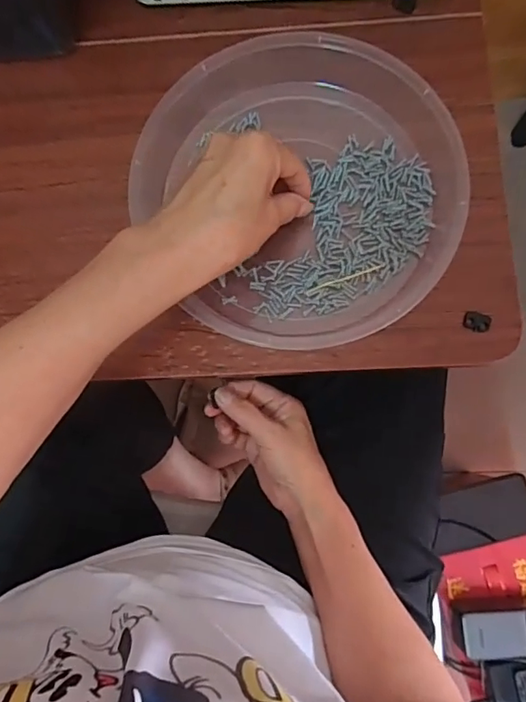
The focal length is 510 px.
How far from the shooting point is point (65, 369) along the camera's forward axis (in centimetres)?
27.5

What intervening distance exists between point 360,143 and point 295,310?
0.145 metres

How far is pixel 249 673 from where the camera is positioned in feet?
0.880

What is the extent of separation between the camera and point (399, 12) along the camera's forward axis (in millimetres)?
422

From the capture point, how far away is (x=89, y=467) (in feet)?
1.703

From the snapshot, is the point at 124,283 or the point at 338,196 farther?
the point at 338,196

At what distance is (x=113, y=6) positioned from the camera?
42.5cm

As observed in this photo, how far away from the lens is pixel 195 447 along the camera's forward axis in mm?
733

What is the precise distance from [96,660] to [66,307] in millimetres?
190

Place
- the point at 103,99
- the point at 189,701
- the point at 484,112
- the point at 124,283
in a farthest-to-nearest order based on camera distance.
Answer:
the point at 103,99
the point at 484,112
the point at 124,283
the point at 189,701

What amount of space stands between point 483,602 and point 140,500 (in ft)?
1.466

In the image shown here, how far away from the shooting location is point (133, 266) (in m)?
0.290

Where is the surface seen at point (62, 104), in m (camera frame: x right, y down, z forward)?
(-0.175, -0.215, 0.447)

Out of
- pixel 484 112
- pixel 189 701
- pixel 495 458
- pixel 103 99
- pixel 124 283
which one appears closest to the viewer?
pixel 189 701

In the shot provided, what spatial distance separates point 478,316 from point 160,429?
1.299ft

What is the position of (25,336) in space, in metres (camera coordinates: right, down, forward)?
(-0.126, -0.008, 0.271)

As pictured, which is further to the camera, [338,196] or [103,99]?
[103,99]

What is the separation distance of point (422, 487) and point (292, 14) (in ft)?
1.380

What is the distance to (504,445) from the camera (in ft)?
2.792

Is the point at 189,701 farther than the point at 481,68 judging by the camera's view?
No

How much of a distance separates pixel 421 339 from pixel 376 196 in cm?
11.4

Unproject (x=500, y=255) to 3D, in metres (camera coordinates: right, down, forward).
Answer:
(0.174, -0.070, 0.375)

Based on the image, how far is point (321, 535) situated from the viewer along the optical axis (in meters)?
0.404
